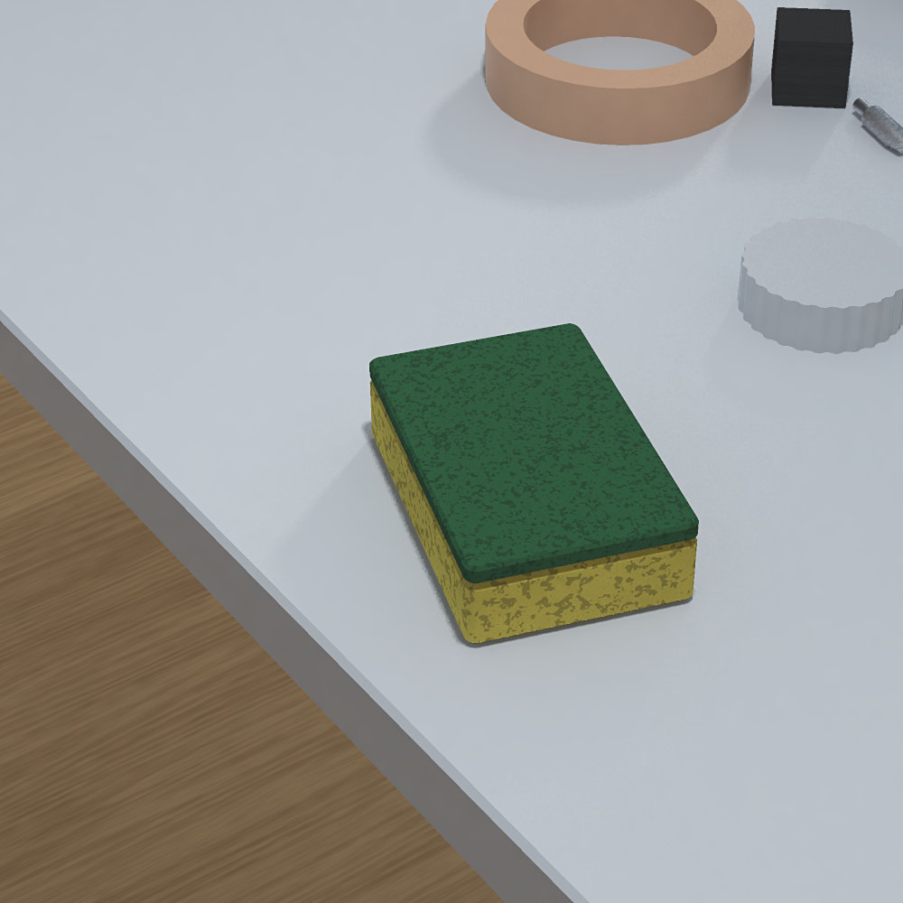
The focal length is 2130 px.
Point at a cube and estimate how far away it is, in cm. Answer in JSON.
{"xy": [811, 58], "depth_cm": 81.8}
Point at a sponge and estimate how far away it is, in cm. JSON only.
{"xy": [530, 482], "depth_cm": 59.9}
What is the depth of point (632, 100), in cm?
79.7
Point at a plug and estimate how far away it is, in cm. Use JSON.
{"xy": [880, 124], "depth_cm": 80.4}
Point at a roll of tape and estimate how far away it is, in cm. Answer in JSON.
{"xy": [618, 94], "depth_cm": 79.5}
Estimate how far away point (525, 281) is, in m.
0.734
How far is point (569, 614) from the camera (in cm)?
59.0
